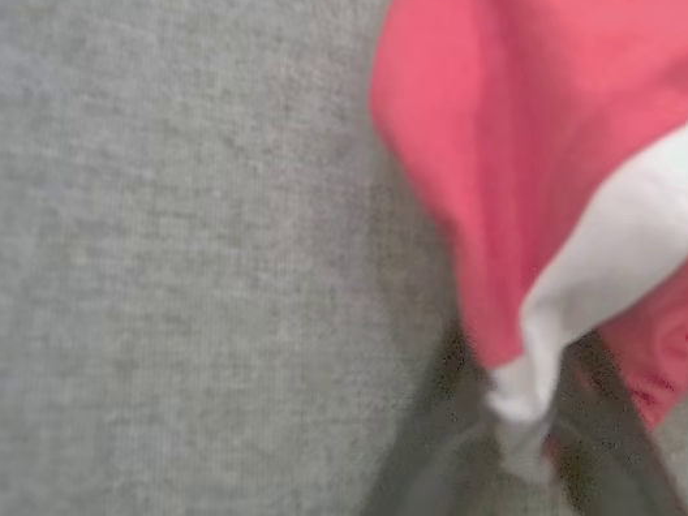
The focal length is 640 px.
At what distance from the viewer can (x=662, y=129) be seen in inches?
2.67

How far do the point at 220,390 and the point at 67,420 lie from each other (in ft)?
0.056

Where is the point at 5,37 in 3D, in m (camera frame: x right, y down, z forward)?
(-0.043, -0.029, 0.095)

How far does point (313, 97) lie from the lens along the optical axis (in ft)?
0.353

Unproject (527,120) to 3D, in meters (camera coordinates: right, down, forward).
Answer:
(0.023, -0.018, 0.079)

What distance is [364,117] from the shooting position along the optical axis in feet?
0.360

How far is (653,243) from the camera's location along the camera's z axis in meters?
0.064

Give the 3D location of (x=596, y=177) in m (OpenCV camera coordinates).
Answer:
(0.028, -0.009, 0.067)

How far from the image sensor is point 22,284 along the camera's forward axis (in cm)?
8.6

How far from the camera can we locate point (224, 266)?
9.4 centimetres

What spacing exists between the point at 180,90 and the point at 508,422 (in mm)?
66

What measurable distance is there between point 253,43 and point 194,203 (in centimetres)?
2.9

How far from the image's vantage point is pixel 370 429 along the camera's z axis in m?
0.094

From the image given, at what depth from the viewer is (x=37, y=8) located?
9.8 cm

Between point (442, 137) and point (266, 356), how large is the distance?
1.51 inches

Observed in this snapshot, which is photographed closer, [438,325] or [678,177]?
[678,177]

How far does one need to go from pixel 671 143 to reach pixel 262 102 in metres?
0.062

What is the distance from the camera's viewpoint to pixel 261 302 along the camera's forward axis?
95 millimetres

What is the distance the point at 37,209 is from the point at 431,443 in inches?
2.22

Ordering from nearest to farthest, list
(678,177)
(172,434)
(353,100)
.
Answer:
(678,177) → (172,434) → (353,100)

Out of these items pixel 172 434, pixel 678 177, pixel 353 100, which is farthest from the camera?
pixel 353 100

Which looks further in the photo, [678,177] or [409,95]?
[409,95]

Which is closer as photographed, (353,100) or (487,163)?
(487,163)
